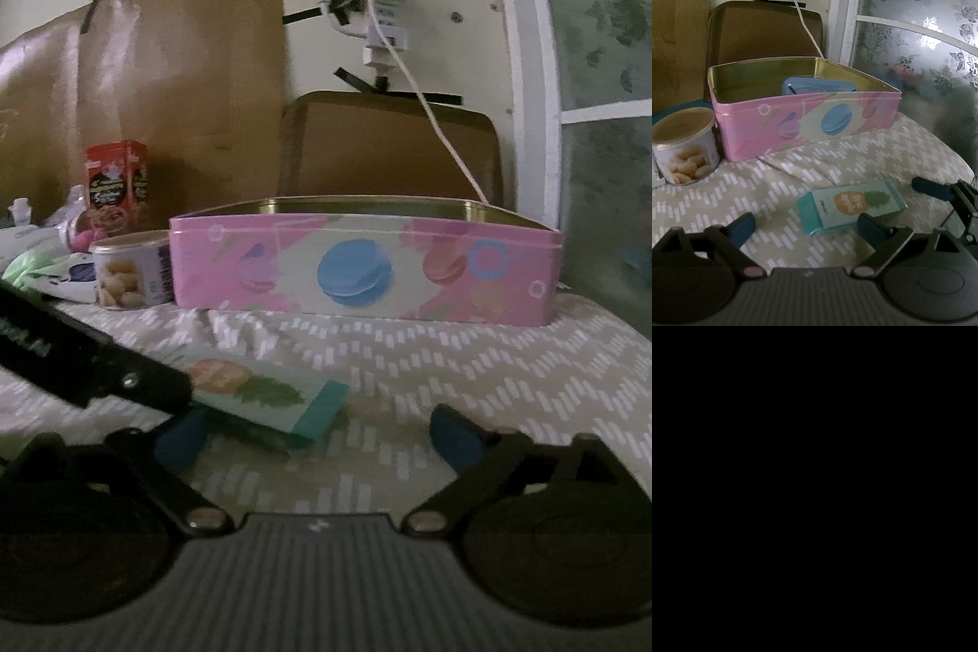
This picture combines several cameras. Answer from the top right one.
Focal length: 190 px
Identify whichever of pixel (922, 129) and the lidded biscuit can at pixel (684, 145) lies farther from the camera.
pixel (922, 129)
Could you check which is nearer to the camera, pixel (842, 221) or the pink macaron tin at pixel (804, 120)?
pixel (842, 221)
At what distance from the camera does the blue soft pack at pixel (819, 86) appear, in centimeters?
~34.5 centimeters
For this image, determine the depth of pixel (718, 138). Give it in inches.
~7.5 inches
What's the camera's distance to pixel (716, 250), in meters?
~0.074 meters
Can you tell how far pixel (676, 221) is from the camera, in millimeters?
~129 millimeters
